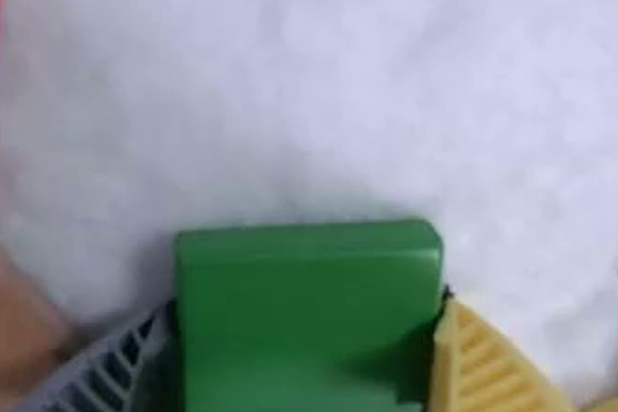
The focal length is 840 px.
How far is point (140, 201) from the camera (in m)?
0.113
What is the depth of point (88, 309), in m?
0.119
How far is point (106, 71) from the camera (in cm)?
10.6
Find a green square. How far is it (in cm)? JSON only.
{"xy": [303, 320], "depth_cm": 10.7}
